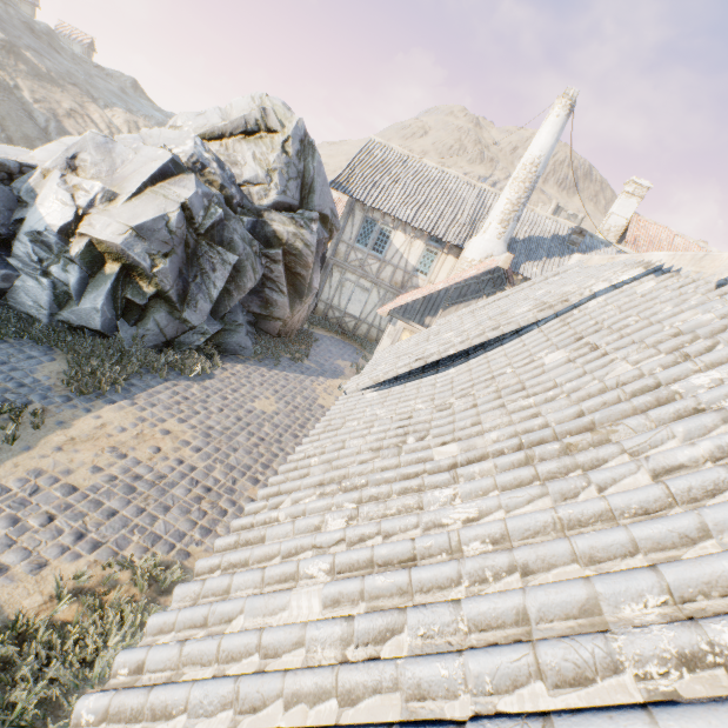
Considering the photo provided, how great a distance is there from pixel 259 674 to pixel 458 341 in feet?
12.8

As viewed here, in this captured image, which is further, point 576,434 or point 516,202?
point 516,202

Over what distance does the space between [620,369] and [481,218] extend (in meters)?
16.3

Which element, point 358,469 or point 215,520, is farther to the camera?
point 215,520

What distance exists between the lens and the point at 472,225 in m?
16.7

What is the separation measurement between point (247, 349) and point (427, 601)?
37.1ft

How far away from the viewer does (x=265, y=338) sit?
1306 cm

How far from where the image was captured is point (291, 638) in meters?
1.39

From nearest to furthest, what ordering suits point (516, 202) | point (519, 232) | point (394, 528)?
point (394, 528) → point (516, 202) → point (519, 232)

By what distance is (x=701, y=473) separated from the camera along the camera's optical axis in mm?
1330

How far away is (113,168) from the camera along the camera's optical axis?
9.90 m

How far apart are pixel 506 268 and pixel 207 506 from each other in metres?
8.55

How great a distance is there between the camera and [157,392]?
330 inches

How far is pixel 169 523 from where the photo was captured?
5.70 metres

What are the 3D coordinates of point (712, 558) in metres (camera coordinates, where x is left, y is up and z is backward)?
(-0.96, -0.54, -1.03)

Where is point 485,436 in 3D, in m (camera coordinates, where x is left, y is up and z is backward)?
(-0.78, -0.47, -2.43)

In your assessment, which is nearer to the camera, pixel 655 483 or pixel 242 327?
pixel 655 483

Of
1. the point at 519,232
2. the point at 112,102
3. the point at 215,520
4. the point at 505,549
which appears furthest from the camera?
the point at 112,102

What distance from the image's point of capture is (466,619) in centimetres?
120

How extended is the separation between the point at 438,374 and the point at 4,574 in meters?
5.50

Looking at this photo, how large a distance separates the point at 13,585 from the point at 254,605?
180 inches

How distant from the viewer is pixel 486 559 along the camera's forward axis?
138 cm

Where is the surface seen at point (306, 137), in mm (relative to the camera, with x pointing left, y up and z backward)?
(1980, 7806, -13011)
